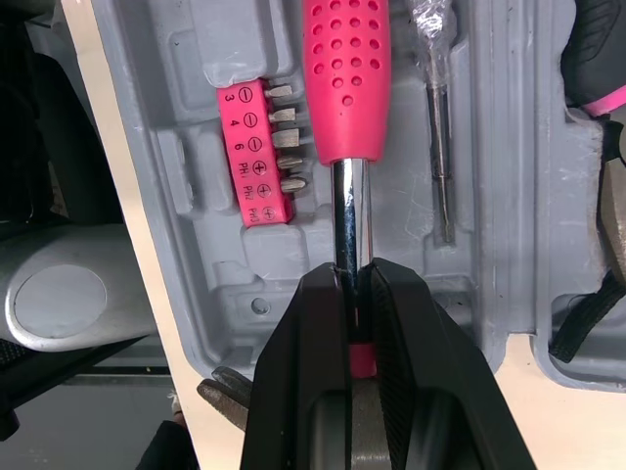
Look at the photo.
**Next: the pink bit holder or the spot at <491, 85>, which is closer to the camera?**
the spot at <491, 85>

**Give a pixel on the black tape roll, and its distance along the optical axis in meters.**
no black tape roll in this image

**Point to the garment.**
not in frame

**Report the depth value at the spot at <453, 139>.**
0.119 meters

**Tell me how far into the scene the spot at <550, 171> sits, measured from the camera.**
0.115 meters

